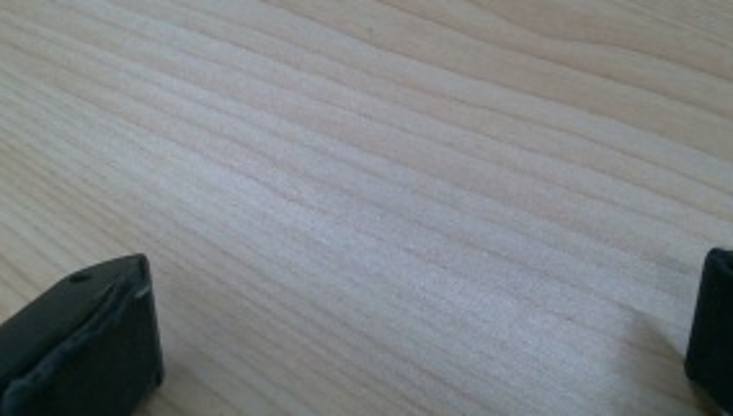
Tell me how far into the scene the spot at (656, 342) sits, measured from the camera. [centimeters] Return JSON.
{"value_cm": 10.1}
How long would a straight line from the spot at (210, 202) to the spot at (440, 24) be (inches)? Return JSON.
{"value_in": 2.8}
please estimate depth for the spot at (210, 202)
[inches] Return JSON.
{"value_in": 4.5}
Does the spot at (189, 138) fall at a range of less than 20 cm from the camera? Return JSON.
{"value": true}
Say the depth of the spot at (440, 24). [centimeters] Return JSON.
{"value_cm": 13.9}
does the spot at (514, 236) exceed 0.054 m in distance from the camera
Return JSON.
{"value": true}
